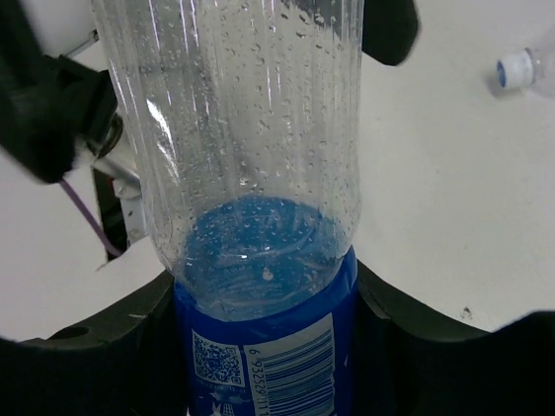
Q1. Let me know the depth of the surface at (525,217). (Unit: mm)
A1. That's 327 mm.

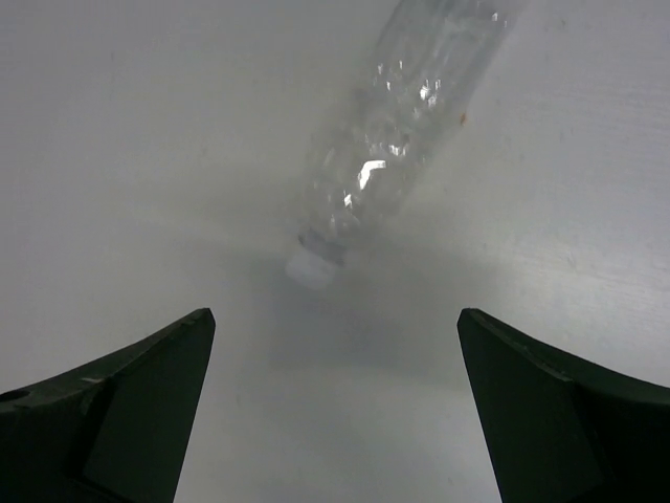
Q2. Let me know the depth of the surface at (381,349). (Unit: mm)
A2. That's 281 mm.

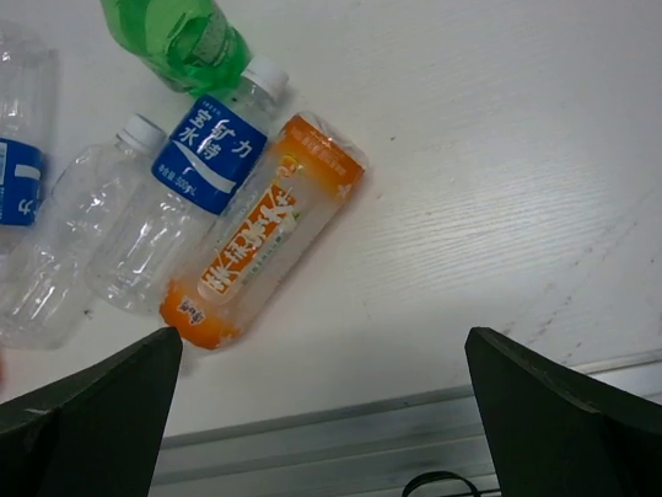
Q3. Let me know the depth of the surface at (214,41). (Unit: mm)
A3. That's 319 mm.

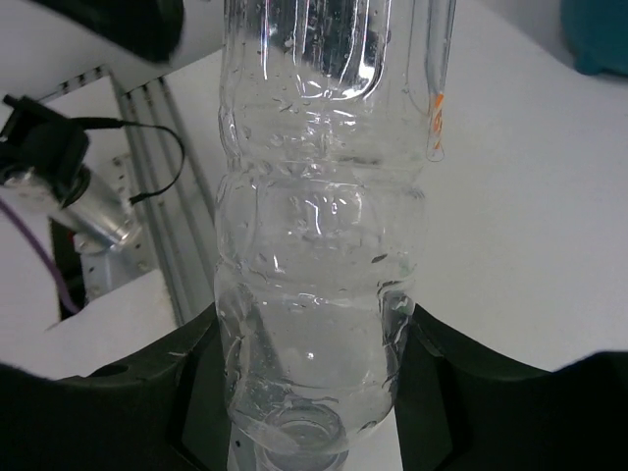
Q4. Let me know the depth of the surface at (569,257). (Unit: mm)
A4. That's 361 mm.

